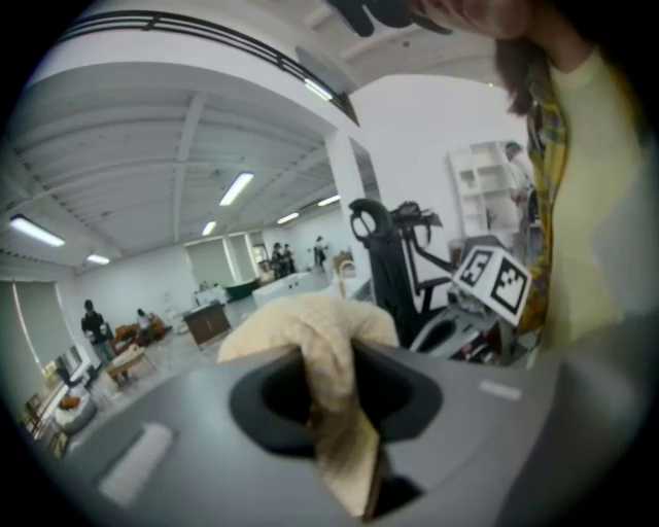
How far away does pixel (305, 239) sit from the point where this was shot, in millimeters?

5773 millimeters

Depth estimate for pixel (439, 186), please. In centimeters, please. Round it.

180 centimeters

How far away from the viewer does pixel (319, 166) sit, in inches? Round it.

116 inches

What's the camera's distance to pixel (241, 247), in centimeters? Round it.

486 centimeters

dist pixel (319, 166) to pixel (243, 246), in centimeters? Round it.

370 centimeters

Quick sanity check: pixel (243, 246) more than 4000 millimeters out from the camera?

Yes

